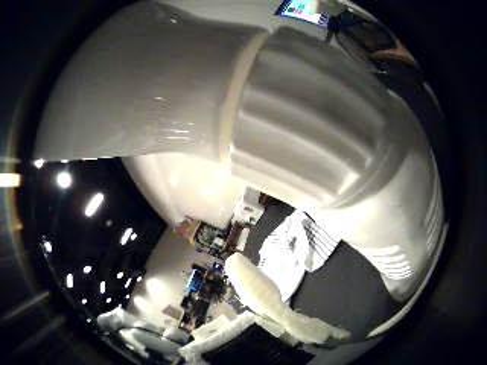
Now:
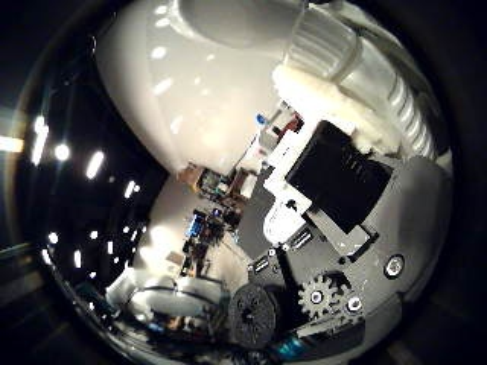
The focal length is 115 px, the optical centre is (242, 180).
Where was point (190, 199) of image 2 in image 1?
[188, 253]
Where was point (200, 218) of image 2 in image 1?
[199, 272]
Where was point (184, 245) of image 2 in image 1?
[183, 300]
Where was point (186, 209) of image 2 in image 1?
[184, 262]
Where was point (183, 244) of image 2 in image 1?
[181, 299]
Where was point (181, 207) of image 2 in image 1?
[179, 260]
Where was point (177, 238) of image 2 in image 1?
[174, 292]
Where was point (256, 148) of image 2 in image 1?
[241, 206]
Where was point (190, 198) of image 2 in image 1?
[188, 251]
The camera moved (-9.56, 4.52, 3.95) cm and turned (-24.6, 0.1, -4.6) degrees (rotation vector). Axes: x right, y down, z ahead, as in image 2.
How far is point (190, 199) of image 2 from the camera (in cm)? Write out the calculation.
In image 1: (188, 253)
Lens distortion: too large to triangulate
Depth by eye ≈ 578.3 cm
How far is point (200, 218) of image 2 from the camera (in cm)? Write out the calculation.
In image 1: (199, 272)
Lens distortion: too large to triangulate
Depth by eye ≈ 482.7 cm
